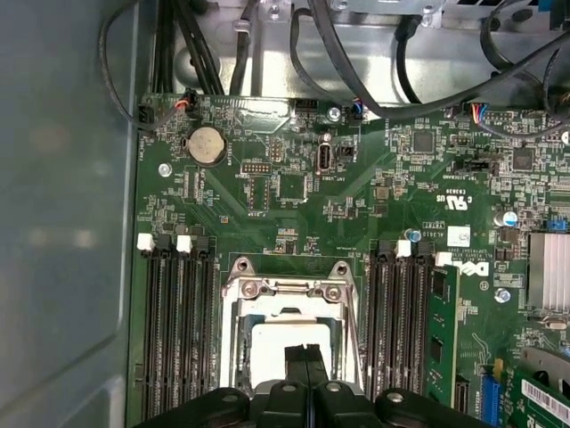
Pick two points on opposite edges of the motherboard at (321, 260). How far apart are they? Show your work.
True span ≈ 23.5 cm
Opposite edges: (133, 260), (564, 260)
Span in the image = 564 − 133 = 431 px
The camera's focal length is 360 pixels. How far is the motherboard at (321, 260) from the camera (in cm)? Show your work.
Distance = focal length × true span / span in the image = 360 × 23.5 / 431 = 19.6 cm
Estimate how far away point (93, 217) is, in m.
0.163
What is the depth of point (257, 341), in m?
0.190
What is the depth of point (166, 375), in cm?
19.6
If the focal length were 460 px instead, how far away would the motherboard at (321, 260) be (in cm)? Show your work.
Distance = focal length × true span / span in the image = 460 × 23.5 / 431 = 25.1 cm
